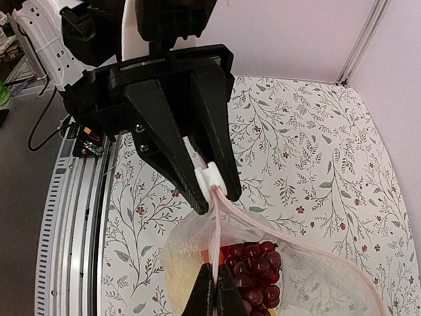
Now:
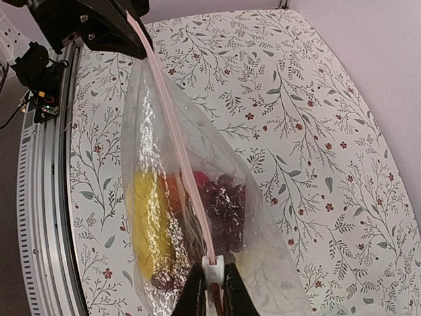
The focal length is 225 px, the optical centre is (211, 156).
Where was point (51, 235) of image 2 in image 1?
[74, 282]
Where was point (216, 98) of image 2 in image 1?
[271, 184]
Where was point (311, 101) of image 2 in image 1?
[358, 199]
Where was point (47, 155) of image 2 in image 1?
[83, 195]
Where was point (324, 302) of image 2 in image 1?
out of view
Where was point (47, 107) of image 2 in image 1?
[90, 144]
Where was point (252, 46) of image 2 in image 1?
[312, 128]
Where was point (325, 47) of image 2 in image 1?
[378, 138]
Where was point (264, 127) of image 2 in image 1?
[312, 223]
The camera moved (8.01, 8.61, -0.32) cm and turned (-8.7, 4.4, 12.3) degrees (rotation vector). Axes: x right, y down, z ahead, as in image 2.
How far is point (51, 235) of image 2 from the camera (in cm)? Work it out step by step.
Same point in image 1: (74, 282)
Lens distortion: too large to triangulate
Depth by eye ≈ 33.8 cm
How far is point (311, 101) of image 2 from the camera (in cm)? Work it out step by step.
Same point in image 1: (358, 199)
Lens distortion: too large to triangulate
Depth by eye ≈ 46.2 cm
